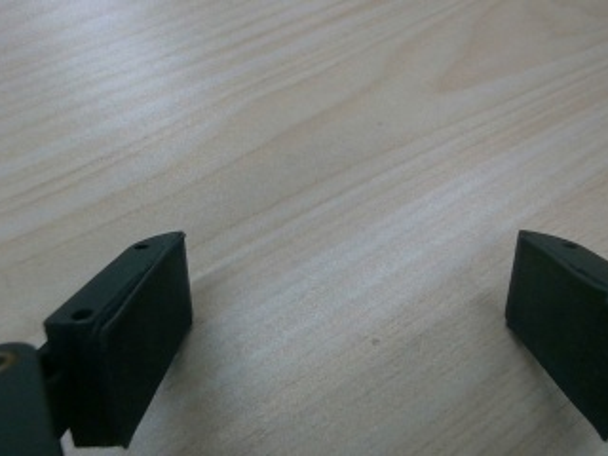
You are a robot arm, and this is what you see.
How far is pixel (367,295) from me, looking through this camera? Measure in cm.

10.6 centimeters

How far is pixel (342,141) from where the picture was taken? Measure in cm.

13.0 centimeters

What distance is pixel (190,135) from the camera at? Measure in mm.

132 millimeters

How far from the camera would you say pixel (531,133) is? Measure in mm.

131 millimeters

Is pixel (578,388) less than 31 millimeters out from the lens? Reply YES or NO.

NO

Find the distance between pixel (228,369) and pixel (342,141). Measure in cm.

7.5 centimeters

